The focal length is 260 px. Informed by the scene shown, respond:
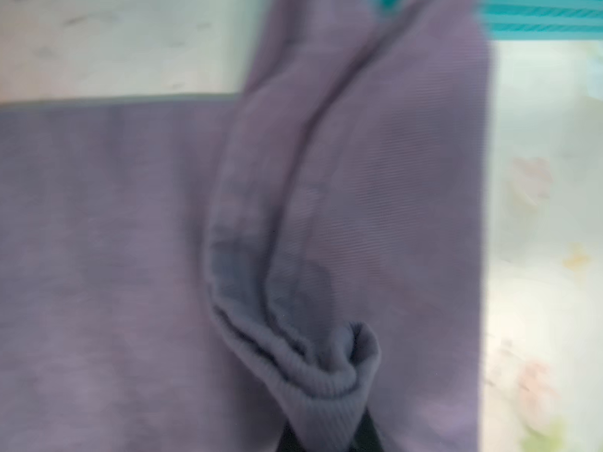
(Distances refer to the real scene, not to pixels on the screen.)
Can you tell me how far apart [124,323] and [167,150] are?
0.215 feet

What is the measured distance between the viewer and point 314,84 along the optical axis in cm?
11.7

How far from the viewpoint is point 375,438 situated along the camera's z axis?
6.1 cm

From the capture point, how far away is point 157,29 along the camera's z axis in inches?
4.69

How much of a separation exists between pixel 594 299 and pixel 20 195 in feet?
1.076

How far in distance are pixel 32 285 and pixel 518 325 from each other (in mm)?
243

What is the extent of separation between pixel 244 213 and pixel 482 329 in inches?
5.74

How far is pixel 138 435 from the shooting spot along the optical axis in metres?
0.099

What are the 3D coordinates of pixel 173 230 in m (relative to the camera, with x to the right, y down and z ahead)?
(-0.051, 0.002, 0.109)

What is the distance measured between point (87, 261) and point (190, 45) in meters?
0.094

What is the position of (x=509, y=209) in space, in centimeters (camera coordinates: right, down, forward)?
(13.5, -1.0, 15.5)

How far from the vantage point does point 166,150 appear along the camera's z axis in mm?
113

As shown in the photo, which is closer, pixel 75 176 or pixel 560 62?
pixel 75 176

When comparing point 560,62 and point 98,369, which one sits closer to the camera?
point 98,369

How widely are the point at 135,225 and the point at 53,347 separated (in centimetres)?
4.7

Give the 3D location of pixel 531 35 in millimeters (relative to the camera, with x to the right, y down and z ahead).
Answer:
(157, -122, 165)

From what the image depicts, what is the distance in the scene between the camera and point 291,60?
11.8 centimetres

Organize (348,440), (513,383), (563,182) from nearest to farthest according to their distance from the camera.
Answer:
(348,440) → (513,383) → (563,182)

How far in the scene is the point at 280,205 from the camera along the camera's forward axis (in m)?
0.116

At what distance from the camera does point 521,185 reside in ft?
0.520

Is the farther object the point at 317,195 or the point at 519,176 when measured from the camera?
the point at 519,176

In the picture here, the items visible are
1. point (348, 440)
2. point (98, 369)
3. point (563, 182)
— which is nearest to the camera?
point (348, 440)

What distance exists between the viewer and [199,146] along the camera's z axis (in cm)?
11.5
